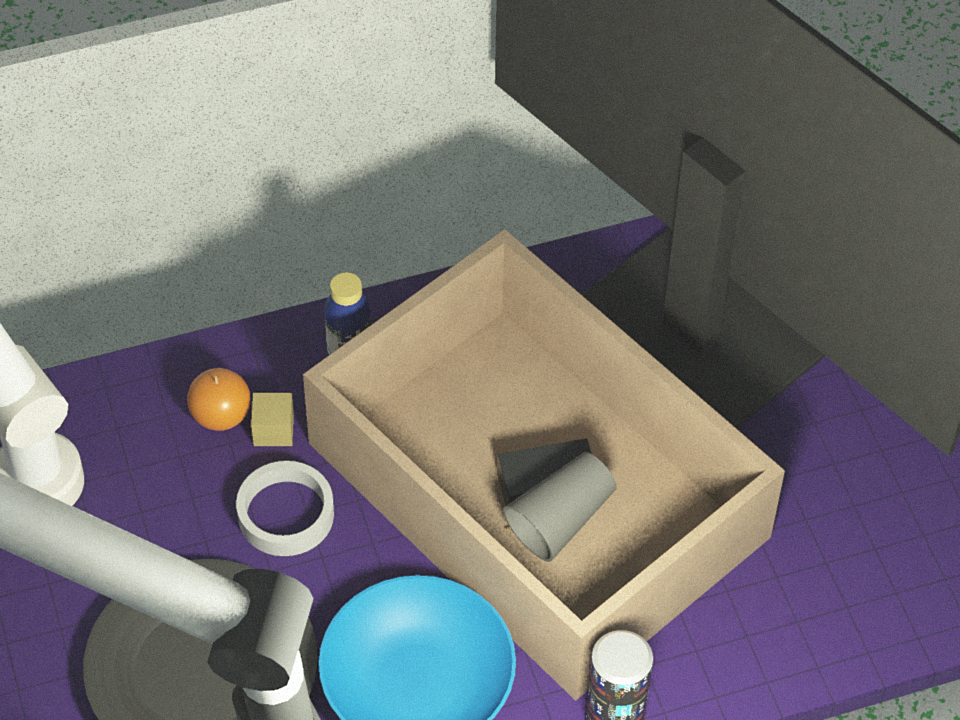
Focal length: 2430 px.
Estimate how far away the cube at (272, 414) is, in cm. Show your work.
Physical size: about 5.1 cm
Edges: (272, 393), (272, 445)
Size in the image = 445 - 393 = 52 px
Distance from the camera = focal length * physical size / size in the image = 2430 * 5.1 / 52 = 238.3 cm
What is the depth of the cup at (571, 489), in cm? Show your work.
Physical size: about 10.9 cm
Edges: (521, 540), (600, 461)
Size in the image = sqrt((600 - 521)^2 + (540 - 461)^2) = 112 px
Distance from the camera = focal length * physical size / size in the image = 2430 * 10.9 / 112 = 236.5 cm
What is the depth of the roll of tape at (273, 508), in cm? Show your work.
Physical size: about 9.2 cm
Edges: (237, 508), (333, 508)
Size in the image = 333 - 237 = 96 px
Distance from the camera = focal length * physical size / size in the image = 2430 * 9.2 / 96 = 232.9 cm
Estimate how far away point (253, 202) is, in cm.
262.7
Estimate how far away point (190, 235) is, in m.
2.638
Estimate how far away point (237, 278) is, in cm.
272.5
